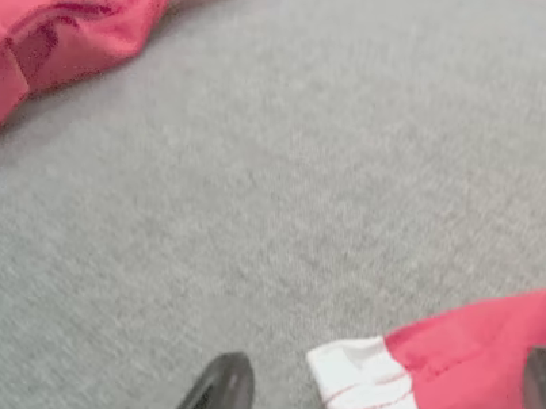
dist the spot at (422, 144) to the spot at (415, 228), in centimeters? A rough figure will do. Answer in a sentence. A straight line from the spot at (422, 144) to the spot at (415, 228) would be 4 cm long.
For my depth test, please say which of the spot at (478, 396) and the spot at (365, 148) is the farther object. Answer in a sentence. Looking at the spot at (478, 396) and the spot at (365, 148), the one further back is the spot at (365, 148).
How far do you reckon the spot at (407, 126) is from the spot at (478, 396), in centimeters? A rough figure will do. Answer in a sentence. The segment joining the spot at (407, 126) and the spot at (478, 396) has a length of 12 cm.
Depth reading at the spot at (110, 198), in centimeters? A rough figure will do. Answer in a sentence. Along the camera's viewing axis, the spot at (110, 198) is 21 cm out.
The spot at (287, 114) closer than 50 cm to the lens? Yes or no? yes
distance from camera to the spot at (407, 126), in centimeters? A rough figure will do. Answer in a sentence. Judging by eye, the spot at (407, 126) is 22 cm from the camera.
